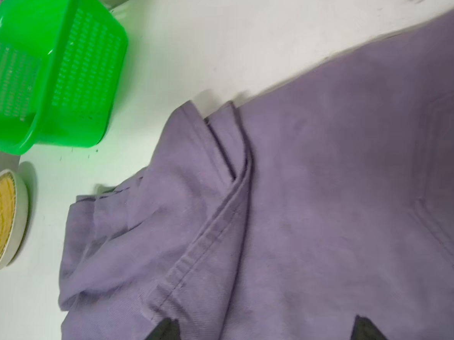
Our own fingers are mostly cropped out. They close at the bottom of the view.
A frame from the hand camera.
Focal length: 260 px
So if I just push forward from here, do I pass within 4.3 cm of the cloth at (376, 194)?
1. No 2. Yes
1.
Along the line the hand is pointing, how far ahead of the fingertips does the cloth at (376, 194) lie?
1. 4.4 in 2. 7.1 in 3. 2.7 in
1.
